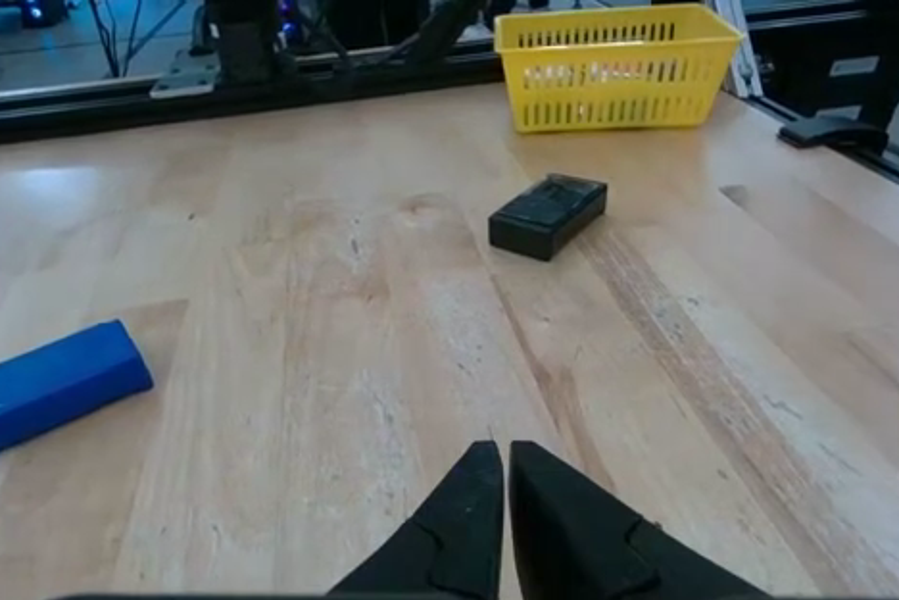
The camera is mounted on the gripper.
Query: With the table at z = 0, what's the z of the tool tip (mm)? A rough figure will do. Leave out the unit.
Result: 69
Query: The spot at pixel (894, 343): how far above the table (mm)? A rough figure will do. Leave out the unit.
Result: 0
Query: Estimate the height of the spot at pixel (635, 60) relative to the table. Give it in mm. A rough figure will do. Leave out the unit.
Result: 46
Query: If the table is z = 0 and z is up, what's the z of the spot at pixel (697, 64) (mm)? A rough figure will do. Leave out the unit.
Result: 42
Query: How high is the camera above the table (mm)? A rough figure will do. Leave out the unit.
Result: 153
